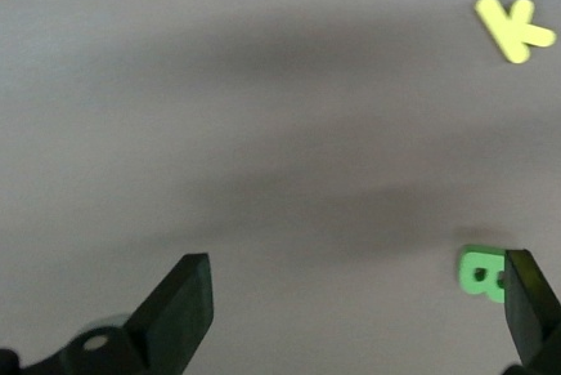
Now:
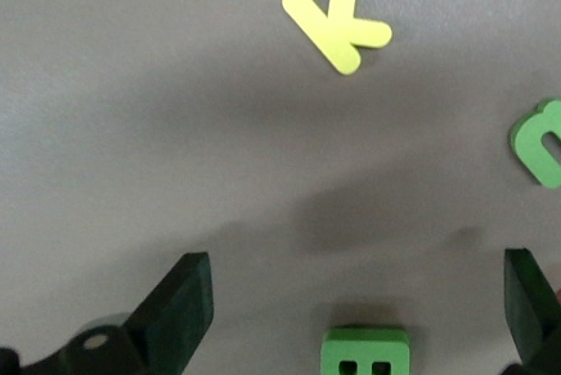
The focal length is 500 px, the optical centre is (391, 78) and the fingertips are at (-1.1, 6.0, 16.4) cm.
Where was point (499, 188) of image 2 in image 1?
out of view
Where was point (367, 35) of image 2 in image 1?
[536, 37]
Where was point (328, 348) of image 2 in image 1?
[468, 257]
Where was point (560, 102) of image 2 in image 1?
out of view
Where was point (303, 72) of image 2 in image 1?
[479, 57]
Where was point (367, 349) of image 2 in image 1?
[495, 261]
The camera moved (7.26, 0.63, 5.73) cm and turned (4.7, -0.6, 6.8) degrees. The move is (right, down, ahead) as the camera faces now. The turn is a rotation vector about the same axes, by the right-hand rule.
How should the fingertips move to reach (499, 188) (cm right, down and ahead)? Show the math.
In image 1: out of view, so can't triangulate
Estimated depth ≈ 17.3 cm
Right of the camera = (x − centre x) × depth / focal length = (499 − 391) × 17.3 / 500 = 3.7 cm
Down from the camera = (y − centre y) × depth / focal length = (188 − 78) × 17.3 / 500 = 3.8 cm
Offset = (right, down, depth) − fingertips = (3.7, 3.8, 17.3) − (-1.1, 6.0, 16.4) = (4.8, -2.2, 0.9) cm
Between the fingers? no
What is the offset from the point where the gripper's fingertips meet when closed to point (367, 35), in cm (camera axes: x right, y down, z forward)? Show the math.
In image 1: (536, 37)
Lens distortion: small
Corrected for the turn = (536, 37) rotated by (-4.7, 0.6, -6.8) degrees = (538, 61)
Parallax in x = 538 − 367 = 171 px
Pixels from centre = 538 − 391 = 147 px
Depth = (focal length × move right − pixels from centre × move ahead) / parallax = (500 × 7.26 − 147 × 5.73) / 171 = (3630 − 842.31) / 171 = 2787.69 / 171 = 16.3 cm
Right of the camera = (x − centre x) × depth / focal length = (367 − 391) × 16.3 / 500 = -0.8 cm
Down from the camera = (y − centre y) × depth / focal length = (35 − 78) × 16.3 / 500 = -1.4 cm
Offset = (right, down, depth) − fingertips = (-0.8, -1.4, 16.3) − (-1.1, 6.0, 16.4) = (0.3, -7.4, -0.1) cm
Between the fingers? no
